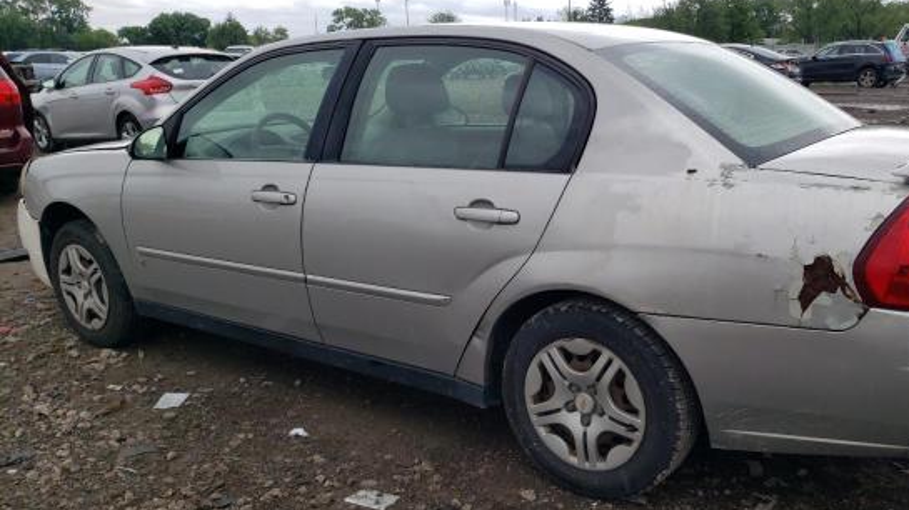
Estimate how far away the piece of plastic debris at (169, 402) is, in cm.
393.6
